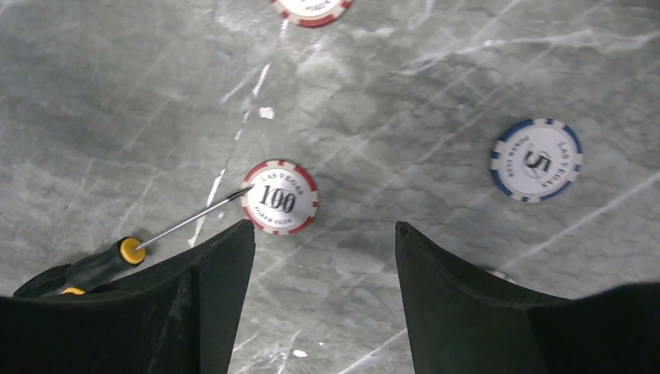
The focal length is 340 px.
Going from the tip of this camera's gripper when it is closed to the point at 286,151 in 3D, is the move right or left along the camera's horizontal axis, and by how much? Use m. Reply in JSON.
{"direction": "left", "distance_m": 0.019}

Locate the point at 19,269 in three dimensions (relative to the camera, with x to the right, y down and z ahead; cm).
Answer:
(-19.4, 5.2, 20.4)

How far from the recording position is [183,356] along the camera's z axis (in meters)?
0.081

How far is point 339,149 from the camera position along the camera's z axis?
166mm

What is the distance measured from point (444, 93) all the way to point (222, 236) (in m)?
0.114

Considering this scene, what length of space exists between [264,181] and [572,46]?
0.153 metres

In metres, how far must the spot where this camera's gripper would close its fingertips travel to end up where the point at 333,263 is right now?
0.043

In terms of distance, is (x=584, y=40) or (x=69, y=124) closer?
(x=584, y=40)

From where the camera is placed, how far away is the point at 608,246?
168mm

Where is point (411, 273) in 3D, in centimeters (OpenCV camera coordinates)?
(2.5, 3.0, 11.4)

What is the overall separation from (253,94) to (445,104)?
9.1 cm

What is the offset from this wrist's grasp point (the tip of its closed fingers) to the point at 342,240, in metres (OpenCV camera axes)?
(0.009, 0.010, 0.031)

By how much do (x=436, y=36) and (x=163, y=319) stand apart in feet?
0.478

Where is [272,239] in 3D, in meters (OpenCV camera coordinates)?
(-0.035, 0.029, 0.183)

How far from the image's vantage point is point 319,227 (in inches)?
7.04

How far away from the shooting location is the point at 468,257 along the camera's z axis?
176mm

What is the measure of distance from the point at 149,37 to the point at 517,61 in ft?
0.557

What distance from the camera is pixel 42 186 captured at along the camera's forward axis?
0.612ft

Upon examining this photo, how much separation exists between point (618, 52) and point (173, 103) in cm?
20.4

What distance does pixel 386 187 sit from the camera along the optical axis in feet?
0.556

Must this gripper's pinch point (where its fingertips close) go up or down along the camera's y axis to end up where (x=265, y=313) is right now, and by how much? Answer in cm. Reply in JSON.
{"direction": "down", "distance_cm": 5.6}

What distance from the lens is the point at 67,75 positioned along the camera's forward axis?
16.8 cm

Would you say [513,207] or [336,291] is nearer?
[513,207]

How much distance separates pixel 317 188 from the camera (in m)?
0.173

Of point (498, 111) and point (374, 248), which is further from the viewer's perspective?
point (374, 248)
